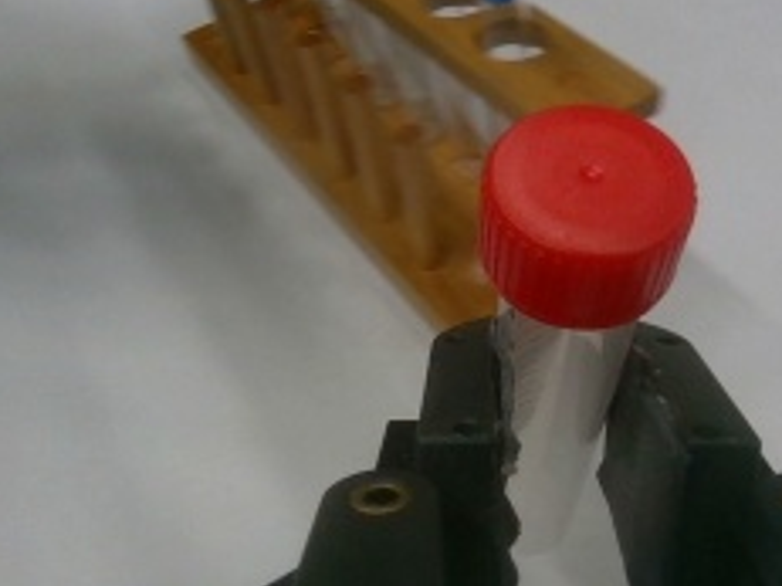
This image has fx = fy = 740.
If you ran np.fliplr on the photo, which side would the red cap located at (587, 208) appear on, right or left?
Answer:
left
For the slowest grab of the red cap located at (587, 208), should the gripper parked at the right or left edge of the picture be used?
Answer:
left
